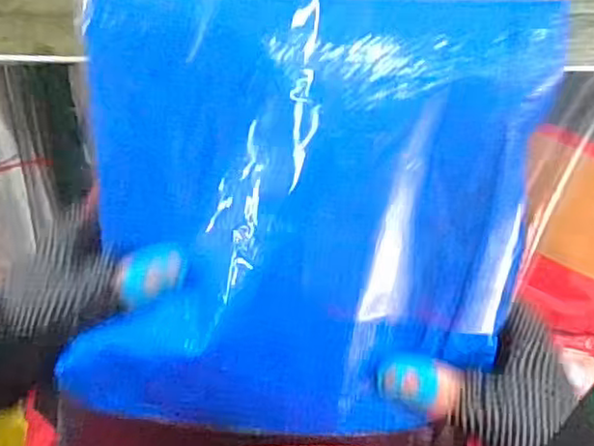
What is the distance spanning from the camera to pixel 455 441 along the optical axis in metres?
0.339

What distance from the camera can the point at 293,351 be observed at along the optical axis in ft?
0.945

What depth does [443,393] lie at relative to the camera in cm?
29.8

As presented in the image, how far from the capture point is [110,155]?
0.949ft

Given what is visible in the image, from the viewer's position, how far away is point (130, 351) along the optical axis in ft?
0.933

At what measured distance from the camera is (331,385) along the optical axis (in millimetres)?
295

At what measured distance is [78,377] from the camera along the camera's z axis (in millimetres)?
283

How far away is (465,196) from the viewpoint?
10.99 inches

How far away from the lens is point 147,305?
28.4cm
